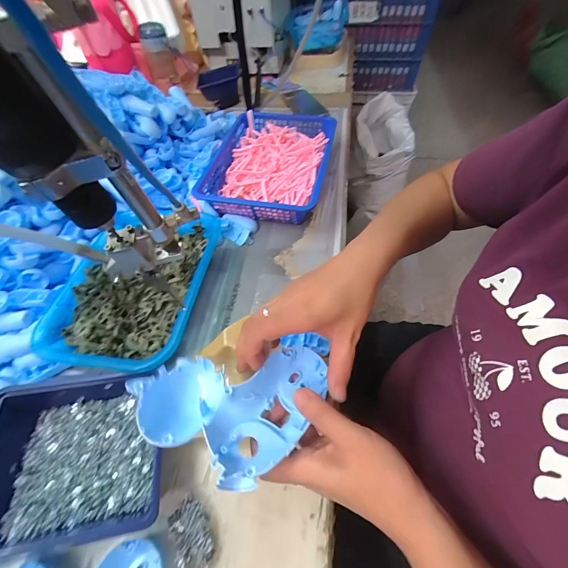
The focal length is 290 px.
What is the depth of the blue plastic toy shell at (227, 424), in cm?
24.4
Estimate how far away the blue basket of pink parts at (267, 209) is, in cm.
55.9
